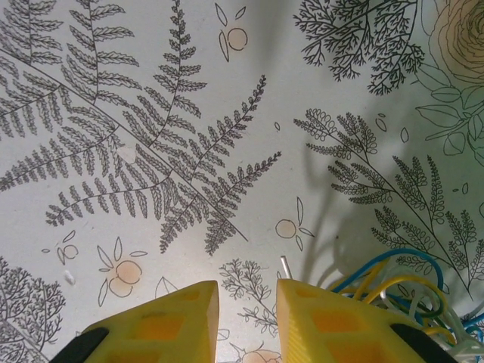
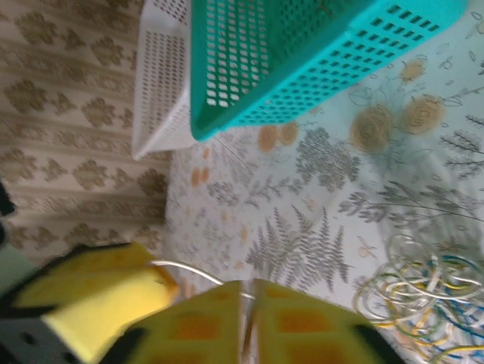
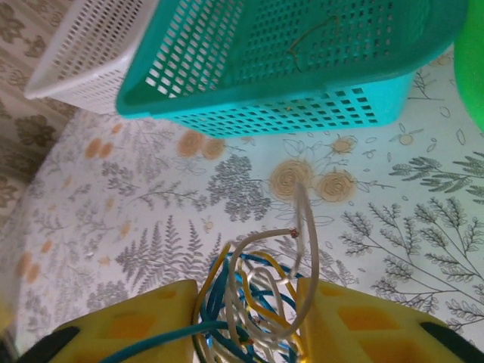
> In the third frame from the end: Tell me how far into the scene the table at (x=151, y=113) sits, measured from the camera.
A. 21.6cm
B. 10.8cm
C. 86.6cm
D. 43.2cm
B. 10.8cm
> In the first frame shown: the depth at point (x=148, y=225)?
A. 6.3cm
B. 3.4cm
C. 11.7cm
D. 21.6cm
C. 11.7cm
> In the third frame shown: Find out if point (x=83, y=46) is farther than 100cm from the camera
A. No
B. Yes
A. No
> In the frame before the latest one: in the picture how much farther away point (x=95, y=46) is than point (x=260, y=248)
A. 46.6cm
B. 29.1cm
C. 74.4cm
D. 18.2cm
B. 29.1cm
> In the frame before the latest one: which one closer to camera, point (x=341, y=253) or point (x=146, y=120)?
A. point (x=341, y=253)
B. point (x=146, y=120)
A. point (x=341, y=253)
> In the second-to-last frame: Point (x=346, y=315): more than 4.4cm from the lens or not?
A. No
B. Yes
B. Yes
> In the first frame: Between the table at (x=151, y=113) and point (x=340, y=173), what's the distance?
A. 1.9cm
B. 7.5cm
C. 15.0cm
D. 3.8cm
B. 7.5cm
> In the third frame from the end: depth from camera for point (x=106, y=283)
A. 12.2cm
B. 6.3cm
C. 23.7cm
A. 12.2cm
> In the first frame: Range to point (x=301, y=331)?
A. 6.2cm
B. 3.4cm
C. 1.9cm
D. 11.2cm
A. 6.2cm
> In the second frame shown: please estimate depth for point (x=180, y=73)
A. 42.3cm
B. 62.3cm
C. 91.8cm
B. 62.3cm
